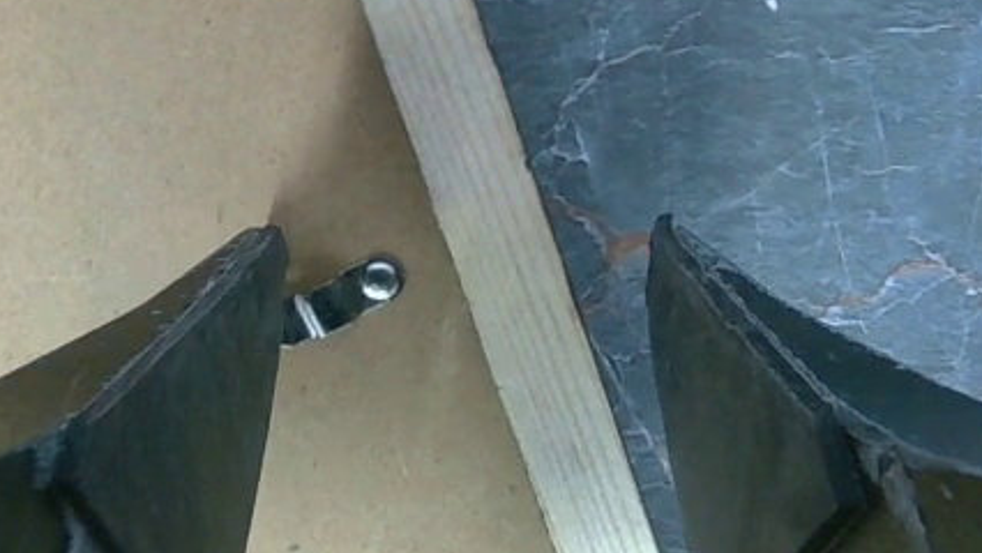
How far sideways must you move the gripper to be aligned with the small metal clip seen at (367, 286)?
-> 0.6 in to the left
